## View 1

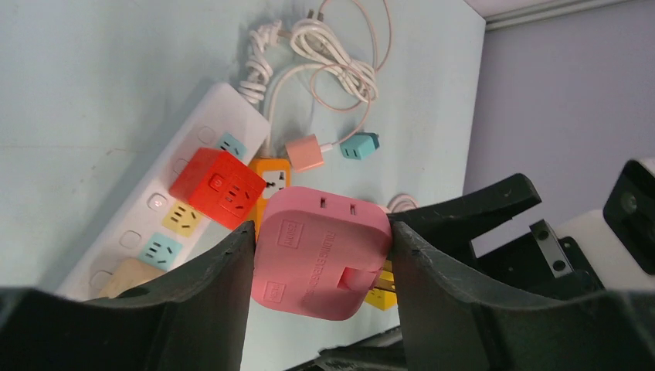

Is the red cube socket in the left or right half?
Left.
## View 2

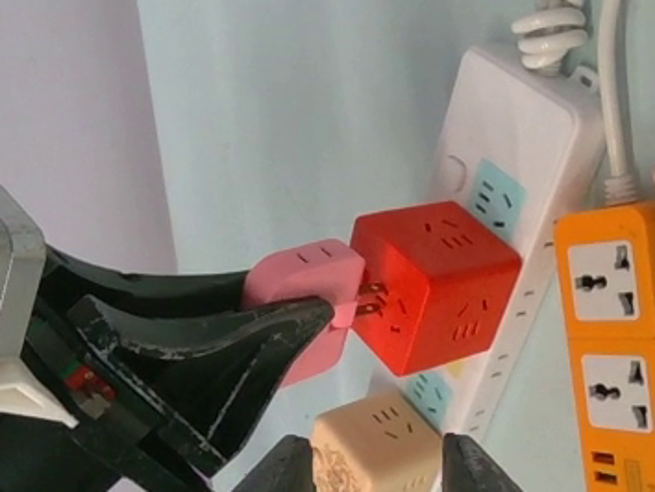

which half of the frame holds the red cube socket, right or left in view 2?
Right.
